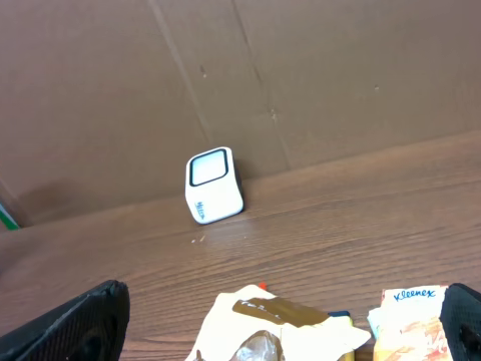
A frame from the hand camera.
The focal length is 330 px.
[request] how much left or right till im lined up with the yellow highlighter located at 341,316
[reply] right by 4.9 centimeters
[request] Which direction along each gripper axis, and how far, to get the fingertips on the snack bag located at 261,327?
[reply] left by 2.2 centimeters, then down by 14.7 centimeters, then forward by 11.7 centimeters
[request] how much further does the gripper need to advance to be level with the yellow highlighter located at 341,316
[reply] 15.0 centimeters
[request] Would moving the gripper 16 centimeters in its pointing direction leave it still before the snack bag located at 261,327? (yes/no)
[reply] no
